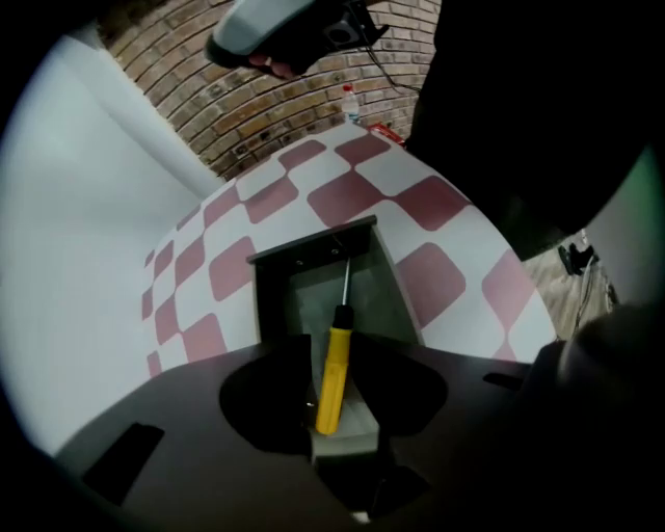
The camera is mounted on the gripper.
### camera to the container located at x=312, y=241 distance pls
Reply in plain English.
From where the picture was taken, the container located at x=312, y=241 is about 11.7 centimeters away.

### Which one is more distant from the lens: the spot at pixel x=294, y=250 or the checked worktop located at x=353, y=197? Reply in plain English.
When the spot at pixel x=294, y=250 and the checked worktop located at x=353, y=197 are compared by camera distance, the farther is the checked worktop located at x=353, y=197.

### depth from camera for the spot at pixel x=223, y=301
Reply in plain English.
The depth of the spot at pixel x=223, y=301 is 16.9 centimeters.

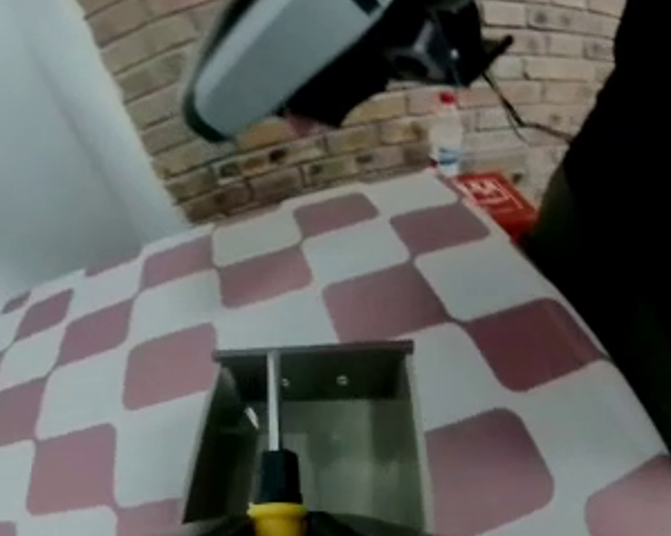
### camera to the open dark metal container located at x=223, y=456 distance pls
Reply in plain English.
From where the picture was taken, the open dark metal container located at x=223, y=456 is about 15.4 centimeters away.

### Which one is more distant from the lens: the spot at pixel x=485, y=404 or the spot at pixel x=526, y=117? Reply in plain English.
When the spot at pixel x=485, y=404 and the spot at pixel x=526, y=117 are compared by camera distance, the farther is the spot at pixel x=526, y=117.

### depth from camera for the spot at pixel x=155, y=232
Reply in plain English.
The depth of the spot at pixel x=155, y=232 is 61.4 centimeters.

